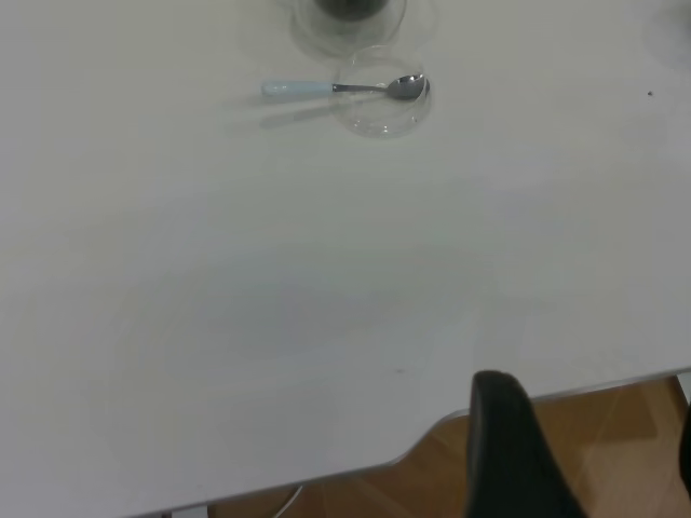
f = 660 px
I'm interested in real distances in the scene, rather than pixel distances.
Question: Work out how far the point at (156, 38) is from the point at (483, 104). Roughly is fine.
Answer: 30 cm

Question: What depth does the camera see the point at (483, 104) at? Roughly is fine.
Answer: 59 cm

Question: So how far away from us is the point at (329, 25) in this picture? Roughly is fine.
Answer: 62 cm

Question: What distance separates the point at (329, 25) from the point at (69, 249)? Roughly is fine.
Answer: 31 cm

